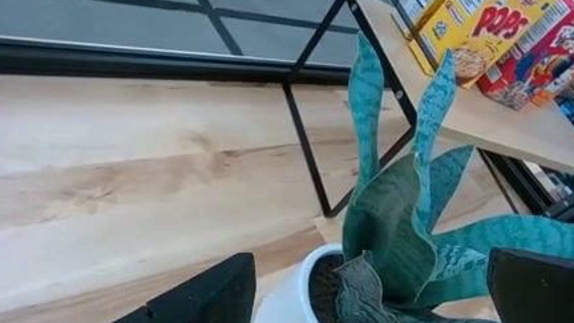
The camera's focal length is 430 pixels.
- distance the surface at 89,95 and the surface at 504,181
A) 1399 millimeters
B) 641 millimeters
C) 947 millimeters
- B) 641 millimeters
- Let me know the depth of the surface at 120,61.
A) 806 millimeters
B) 401 millimeters
- B) 401 millimeters
- Please determine how far apart the surface at 142,9 and the surface at 420,243 are.
A) 2043 millimeters
B) 1045 millimeters
C) 535 millimeters
- A) 2043 millimeters
- Who's closer to the camera, the surface at 504,181 or the surface at 420,243?
A) the surface at 420,243
B) the surface at 504,181
- A) the surface at 420,243
- The surface at 221,221 is less than 200 millimeters from camera, true?
A) No
B) Yes
- A) No
- The surface at 142,9 and the surface at 89,95: which one is nearer to the camera?
A) the surface at 142,9
B) the surface at 89,95
- B) the surface at 89,95
- What depth would a depth sensor at the camera report for the surface at 150,213?
A) 208 millimeters
B) 129 millimeters
C) 335 millimeters
- C) 335 millimeters
